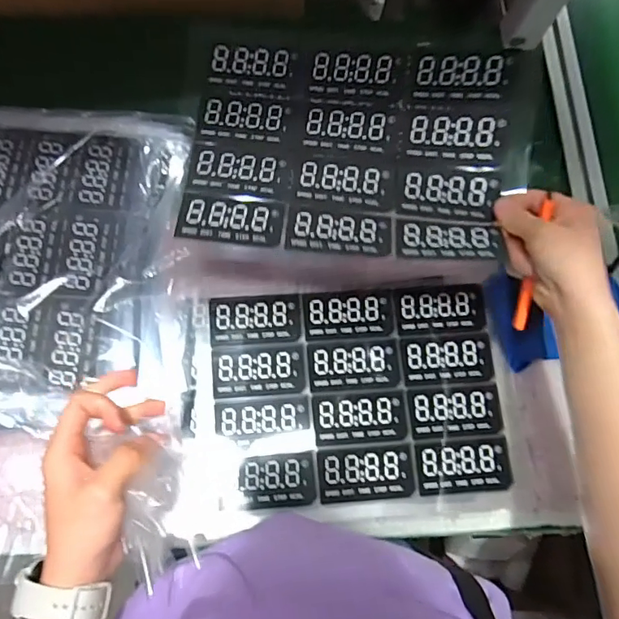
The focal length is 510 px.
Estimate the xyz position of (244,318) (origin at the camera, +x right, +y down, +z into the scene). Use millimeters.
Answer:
(-66, 10, 510)

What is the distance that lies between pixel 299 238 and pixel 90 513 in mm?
269

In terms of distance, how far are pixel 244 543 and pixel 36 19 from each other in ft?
1.82

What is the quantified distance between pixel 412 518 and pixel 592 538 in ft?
0.51

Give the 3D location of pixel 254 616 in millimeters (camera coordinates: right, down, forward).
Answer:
(-35, 196, 308)

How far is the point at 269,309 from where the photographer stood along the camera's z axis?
0.52 m

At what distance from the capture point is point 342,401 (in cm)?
49.6

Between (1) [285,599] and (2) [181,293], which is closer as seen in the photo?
(1) [285,599]

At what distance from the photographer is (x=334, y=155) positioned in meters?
0.48

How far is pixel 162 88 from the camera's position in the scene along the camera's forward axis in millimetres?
584

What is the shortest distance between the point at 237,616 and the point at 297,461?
0.17 m

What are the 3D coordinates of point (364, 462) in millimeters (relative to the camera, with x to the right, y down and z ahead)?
(51, 147, 478)

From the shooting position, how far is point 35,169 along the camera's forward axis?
1.710 feet

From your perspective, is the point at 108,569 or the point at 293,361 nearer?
the point at 108,569

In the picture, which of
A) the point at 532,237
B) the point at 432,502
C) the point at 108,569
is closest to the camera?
the point at 108,569

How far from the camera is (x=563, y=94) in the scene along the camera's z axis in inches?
25.60

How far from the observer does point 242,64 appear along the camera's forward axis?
19.19 inches

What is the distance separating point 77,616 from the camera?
0.29 m

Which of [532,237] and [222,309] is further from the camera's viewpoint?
[222,309]

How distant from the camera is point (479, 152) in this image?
0.48 m

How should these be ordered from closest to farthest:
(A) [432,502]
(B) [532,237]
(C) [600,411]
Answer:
(C) [600,411] → (B) [532,237] → (A) [432,502]

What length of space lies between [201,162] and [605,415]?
1.274 ft

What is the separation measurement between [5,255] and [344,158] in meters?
0.34
